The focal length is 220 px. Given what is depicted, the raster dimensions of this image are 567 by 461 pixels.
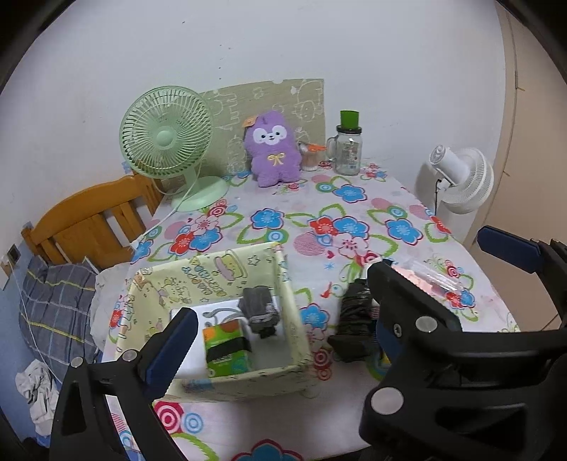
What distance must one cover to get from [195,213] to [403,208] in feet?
1.682

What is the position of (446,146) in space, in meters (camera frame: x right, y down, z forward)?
(0.726, -0.457, 0.704)

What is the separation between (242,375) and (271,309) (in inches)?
4.13

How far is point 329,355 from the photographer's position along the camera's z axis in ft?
0.809

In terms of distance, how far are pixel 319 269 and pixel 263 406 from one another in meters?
0.224

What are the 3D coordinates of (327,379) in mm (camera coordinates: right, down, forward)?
(50, 157, 223)

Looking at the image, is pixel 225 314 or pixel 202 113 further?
pixel 202 113

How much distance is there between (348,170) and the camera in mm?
581

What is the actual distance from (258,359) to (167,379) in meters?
0.183

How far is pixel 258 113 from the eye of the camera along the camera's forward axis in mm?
562

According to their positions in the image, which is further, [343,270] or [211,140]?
[211,140]

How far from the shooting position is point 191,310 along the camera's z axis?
107mm

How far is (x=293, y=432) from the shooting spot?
0.178 metres

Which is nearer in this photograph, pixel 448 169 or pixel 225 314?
pixel 225 314

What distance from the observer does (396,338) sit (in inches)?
2.66

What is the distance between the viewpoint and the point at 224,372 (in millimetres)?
207

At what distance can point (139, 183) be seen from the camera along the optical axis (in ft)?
1.870

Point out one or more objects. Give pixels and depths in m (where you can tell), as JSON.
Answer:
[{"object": "soft-sided fabric bin", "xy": [227, 262], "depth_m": 0.259}, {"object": "wooden bedhead", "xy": [89, 223]}]
